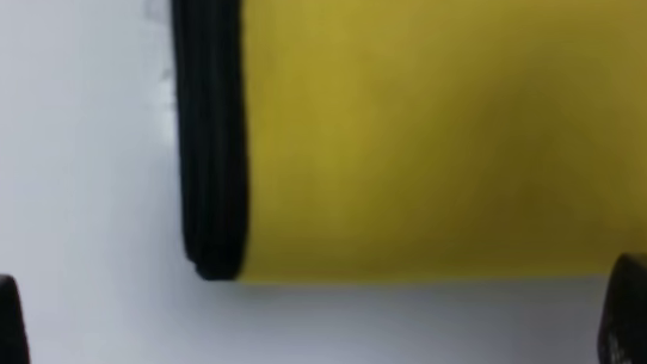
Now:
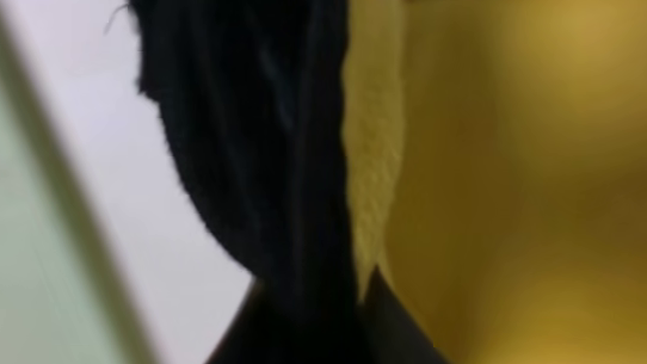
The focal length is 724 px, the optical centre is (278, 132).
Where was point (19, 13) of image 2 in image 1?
out of view
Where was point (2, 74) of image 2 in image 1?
out of view
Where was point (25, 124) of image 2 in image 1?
out of view
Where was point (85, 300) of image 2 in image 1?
out of view
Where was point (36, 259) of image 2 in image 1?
out of view
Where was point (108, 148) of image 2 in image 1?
out of view
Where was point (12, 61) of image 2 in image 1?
out of view
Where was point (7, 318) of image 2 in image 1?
out of view
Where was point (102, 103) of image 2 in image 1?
out of view
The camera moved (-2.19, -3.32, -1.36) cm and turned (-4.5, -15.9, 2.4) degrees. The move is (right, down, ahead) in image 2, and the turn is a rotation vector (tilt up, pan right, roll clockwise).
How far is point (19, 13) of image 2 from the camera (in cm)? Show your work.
In image 1: out of view, so can't triangulate
Depth: about 24.7 cm
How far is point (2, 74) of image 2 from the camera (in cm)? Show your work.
In image 1: out of view, so can't triangulate
Depth: about 25.0 cm
